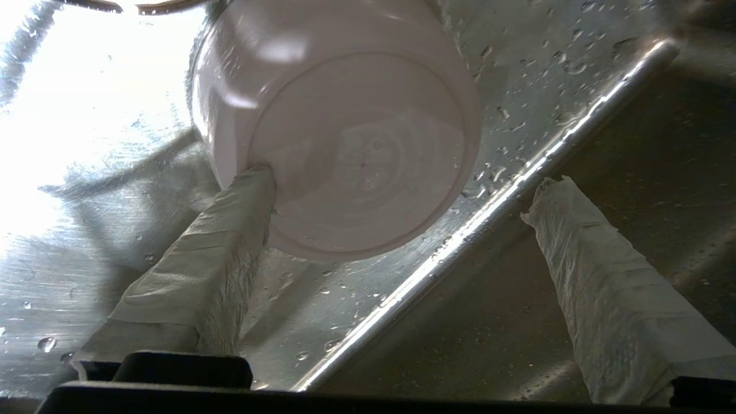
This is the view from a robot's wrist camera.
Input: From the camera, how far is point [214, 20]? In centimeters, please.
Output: 13.0
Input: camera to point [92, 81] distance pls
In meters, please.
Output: 0.125
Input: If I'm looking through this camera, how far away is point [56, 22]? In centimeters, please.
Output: 11.6
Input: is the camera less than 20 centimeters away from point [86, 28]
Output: yes
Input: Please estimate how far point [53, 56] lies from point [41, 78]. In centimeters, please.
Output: 0.9
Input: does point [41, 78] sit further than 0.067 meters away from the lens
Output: yes
